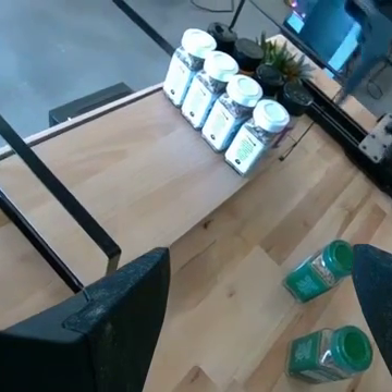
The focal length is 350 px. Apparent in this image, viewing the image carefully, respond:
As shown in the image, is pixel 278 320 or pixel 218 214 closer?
pixel 278 320

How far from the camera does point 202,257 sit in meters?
0.473

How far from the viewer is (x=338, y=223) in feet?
1.901

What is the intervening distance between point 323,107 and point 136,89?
3.952ft

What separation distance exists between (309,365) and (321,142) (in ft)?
1.455

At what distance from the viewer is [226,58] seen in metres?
0.462

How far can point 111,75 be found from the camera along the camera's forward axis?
68.32 inches

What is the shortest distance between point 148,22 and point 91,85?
2.160 feet

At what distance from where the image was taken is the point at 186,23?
217.1 cm

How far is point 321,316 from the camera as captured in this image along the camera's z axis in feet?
1.566

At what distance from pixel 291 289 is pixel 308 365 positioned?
0.378 ft

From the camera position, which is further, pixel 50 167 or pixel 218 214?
pixel 218 214

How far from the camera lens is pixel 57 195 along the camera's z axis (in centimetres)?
26.0

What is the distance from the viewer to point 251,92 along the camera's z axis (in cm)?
44.0

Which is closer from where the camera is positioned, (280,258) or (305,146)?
(280,258)

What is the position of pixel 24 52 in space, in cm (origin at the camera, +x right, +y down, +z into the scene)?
(-76.5, -64.2, 164.2)

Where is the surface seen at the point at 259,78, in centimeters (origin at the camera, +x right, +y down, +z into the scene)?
(8.6, -15.7, 46.9)
